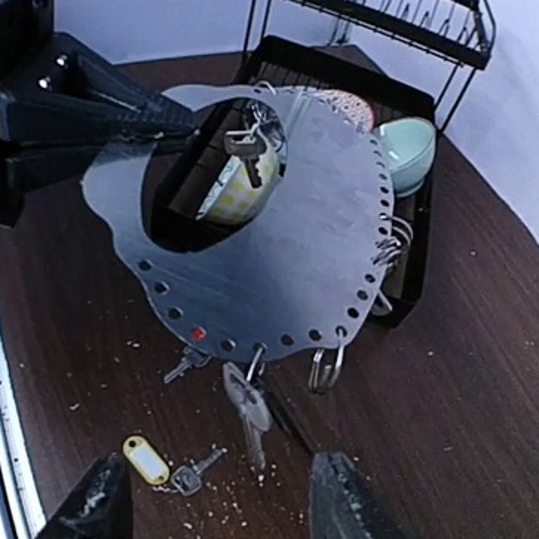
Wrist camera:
Sideways move to line up with the bare silver key @ (187,478), please.
[a] 2.3 cm right
[b] 2.3 cm left
b
What's the camera depth reading for the bare silver key @ (187,478)?
[a] 242.0 cm
[b] 130.7 cm
[c] 70.5 cm
[d] 38.1 cm
d
